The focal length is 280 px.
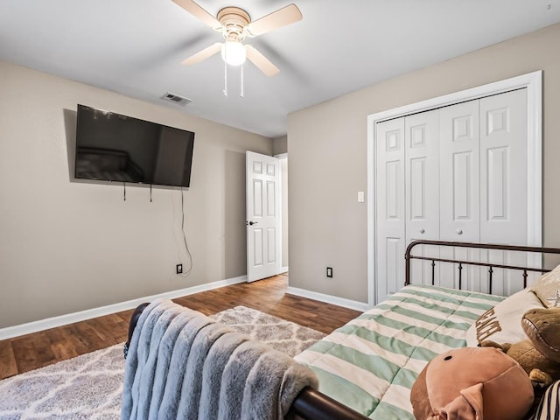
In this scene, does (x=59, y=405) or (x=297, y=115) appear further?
(x=297, y=115)

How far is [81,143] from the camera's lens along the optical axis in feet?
8.93

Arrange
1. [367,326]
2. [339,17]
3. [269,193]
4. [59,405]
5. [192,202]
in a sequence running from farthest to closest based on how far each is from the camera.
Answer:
[269,193]
[192,202]
[339,17]
[59,405]
[367,326]

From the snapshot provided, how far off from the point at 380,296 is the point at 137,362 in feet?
8.13

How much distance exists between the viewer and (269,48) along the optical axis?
2254mm

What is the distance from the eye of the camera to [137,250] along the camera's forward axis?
10.7 feet

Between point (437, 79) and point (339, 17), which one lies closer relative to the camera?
point (339, 17)

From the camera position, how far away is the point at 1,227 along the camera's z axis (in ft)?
7.96

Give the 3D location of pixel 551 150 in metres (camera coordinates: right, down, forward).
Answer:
(1.96, -0.43, 1.99)

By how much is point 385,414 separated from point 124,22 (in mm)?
2615

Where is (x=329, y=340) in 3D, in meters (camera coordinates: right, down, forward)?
(0.22, 0.57, 1.20)

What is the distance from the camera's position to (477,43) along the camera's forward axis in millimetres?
2211

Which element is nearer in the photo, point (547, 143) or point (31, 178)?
point (547, 143)

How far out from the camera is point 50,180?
268cm

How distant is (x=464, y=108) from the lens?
2.38 m

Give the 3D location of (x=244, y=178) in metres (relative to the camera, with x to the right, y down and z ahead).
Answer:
(-0.58, -0.51, 4.50)

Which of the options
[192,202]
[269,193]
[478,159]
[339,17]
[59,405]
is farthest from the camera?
[269,193]

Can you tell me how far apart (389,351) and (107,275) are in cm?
301

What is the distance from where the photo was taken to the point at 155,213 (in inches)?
135

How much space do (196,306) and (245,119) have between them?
8.44 ft

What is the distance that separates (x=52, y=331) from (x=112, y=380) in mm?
1287

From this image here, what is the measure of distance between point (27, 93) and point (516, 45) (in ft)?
13.8

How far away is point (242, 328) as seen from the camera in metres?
2.60
